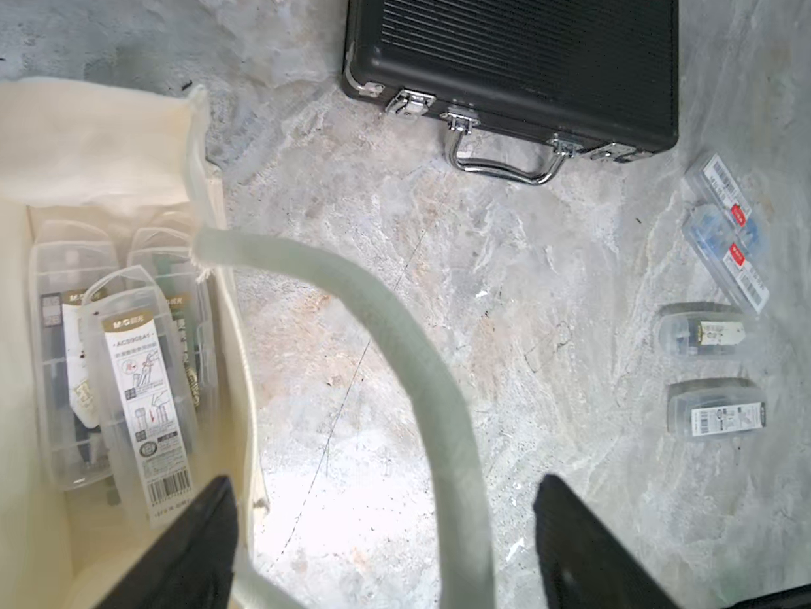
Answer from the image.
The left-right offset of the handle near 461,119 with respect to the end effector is 6.2 cm right.
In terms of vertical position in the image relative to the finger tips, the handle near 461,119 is further up.
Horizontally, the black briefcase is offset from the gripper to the right.
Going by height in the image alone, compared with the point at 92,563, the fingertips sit higher.
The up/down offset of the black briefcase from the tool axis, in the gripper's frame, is 7.7 cm up.
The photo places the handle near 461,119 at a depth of 35.8 cm.
